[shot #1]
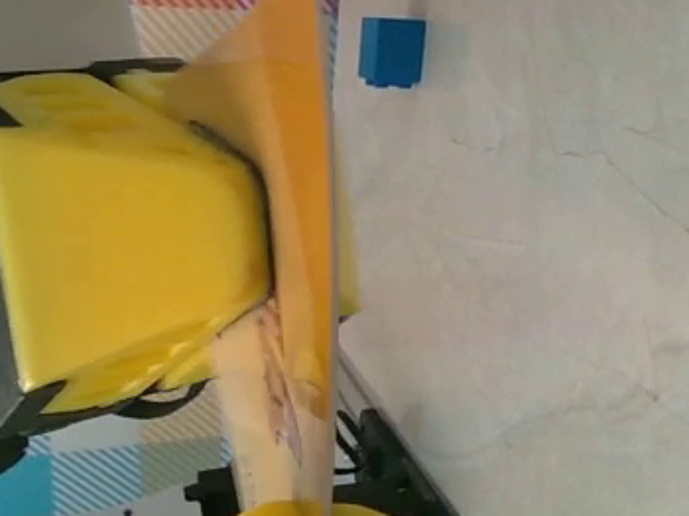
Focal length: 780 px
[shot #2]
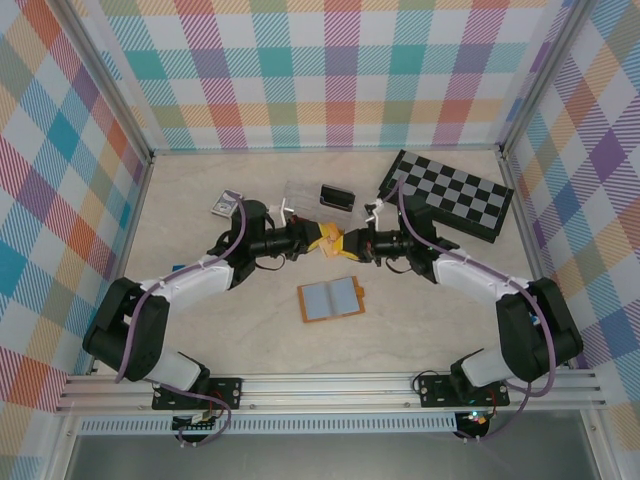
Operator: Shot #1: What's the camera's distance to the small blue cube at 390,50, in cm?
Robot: It's 48.7 cm away.
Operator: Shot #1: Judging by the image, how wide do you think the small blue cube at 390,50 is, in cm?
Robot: Something like 4.0 cm.
